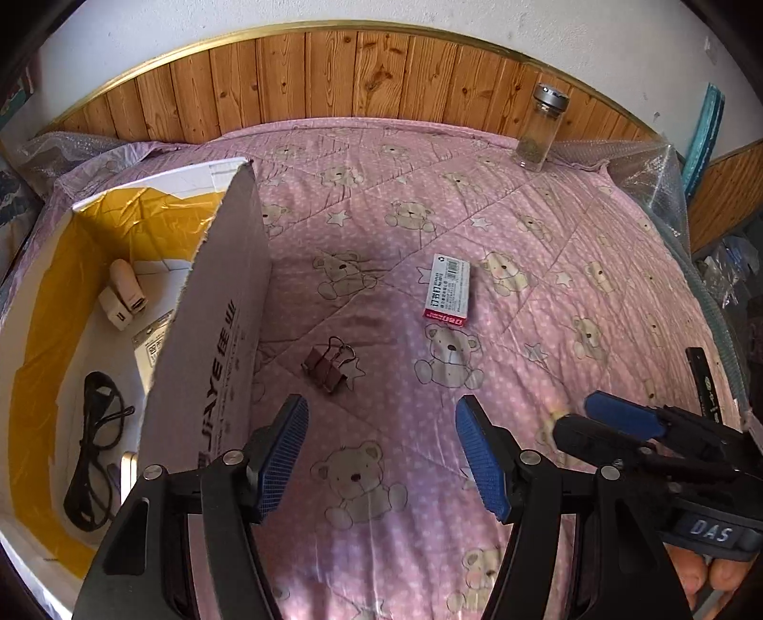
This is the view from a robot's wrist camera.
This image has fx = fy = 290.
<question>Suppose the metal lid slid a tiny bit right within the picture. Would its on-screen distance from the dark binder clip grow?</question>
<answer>yes</answer>
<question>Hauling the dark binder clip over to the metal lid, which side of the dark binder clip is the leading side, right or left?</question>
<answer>right</answer>
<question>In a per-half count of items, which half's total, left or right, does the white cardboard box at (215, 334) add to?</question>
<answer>left</answer>
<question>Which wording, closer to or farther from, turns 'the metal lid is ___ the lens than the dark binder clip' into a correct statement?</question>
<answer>farther from</answer>
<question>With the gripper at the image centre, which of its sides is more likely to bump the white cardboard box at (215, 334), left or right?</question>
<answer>left</answer>
